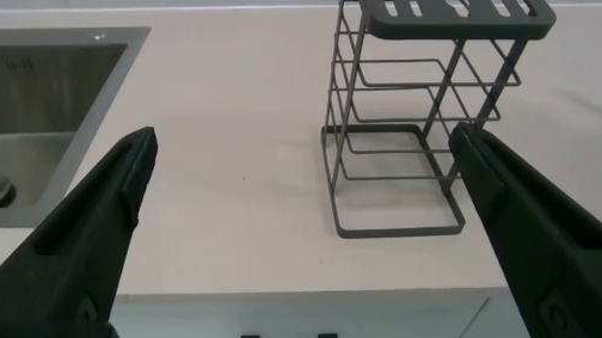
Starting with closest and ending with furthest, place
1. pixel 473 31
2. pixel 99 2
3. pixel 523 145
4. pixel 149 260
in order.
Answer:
pixel 473 31 < pixel 149 260 < pixel 523 145 < pixel 99 2

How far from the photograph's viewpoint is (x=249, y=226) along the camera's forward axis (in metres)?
0.356

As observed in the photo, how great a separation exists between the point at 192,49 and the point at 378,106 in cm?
29.5

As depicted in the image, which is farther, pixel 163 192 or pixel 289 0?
pixel 289 0

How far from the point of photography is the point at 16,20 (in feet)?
2.104

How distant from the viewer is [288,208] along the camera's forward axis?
1.220 feet

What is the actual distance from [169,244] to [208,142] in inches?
5.36

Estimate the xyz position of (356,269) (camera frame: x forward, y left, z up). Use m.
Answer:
(0.330, -0.045, -0.083)

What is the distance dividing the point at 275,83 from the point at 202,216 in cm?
24.0

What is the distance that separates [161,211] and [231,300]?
0.363 ft

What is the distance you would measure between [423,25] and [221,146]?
26.5cm

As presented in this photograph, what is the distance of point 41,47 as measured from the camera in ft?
1.901

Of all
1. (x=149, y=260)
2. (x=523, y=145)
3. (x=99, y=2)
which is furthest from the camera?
(x=99, y=2)

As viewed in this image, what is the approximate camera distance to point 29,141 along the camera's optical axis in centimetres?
64.0

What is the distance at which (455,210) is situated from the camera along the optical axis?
37.4 cm

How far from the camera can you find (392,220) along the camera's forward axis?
36.6cm

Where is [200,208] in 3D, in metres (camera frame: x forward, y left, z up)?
(0.366, 0.096, -0.037)

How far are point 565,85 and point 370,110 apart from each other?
29.0 cm

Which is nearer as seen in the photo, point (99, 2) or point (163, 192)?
point (163, 192)

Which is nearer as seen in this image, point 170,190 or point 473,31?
point 473,31

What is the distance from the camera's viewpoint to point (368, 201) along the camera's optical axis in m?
0.381

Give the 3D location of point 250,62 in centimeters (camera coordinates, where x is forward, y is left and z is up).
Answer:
(56.6, 7.5, 15.5)

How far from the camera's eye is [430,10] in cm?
23.6
